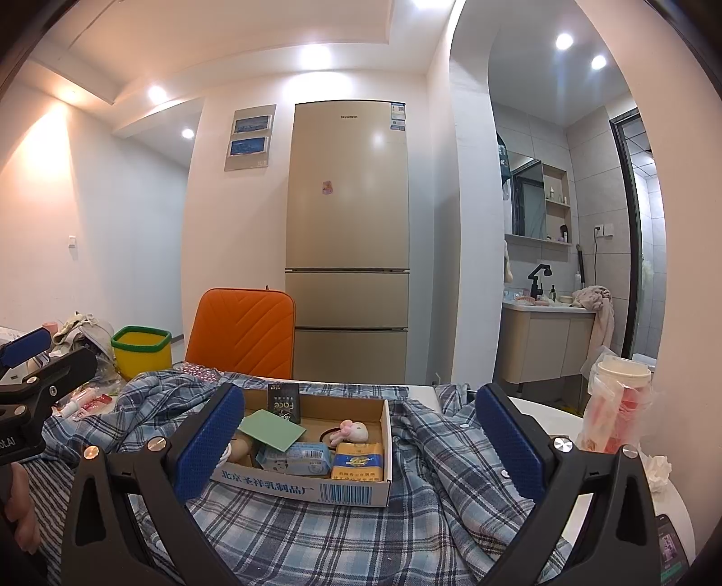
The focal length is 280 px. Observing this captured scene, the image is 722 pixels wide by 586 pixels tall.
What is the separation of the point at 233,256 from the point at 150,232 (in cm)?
185.7

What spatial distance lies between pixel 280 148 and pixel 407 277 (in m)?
1.207

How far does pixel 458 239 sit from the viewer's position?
4.011 ft

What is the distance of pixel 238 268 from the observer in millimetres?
1620

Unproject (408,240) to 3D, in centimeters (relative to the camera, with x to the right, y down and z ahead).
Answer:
(19.8, -26.8, 112.4)

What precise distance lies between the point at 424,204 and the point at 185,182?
3.208 m

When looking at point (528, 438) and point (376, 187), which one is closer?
point (528, 438)

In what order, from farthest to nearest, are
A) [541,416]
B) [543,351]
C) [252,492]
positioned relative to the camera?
[543,351], [541,416], [252,492]

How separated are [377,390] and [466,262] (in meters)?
0.896

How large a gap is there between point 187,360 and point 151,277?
2.664 m

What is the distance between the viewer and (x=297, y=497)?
0.223m

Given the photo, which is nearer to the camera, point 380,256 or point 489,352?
point 380,256

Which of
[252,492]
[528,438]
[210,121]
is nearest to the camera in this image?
[528,438]

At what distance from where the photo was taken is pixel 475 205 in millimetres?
1176

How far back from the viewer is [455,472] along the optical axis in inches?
9.11

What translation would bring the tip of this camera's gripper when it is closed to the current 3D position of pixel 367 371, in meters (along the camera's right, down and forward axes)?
(0.031, 0.254, 1.043)

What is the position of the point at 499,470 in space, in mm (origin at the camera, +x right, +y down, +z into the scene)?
(159, 190, 246)

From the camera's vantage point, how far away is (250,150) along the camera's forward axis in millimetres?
1532

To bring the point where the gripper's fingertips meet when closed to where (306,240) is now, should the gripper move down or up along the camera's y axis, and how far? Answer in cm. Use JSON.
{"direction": "up", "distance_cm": 30.3}

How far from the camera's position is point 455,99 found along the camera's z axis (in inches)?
43.40

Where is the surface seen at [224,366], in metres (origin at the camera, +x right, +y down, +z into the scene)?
(-0.368, 0.168, 0.675)

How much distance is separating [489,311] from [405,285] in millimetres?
456

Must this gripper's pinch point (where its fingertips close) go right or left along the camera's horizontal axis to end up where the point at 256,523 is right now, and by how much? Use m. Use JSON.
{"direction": "left", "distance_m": 0.098}

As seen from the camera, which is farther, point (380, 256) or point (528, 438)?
point (380, 256)

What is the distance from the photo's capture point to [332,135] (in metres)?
1.062

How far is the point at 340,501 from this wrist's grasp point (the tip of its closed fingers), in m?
0.183

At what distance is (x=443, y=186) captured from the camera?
1.402 meters
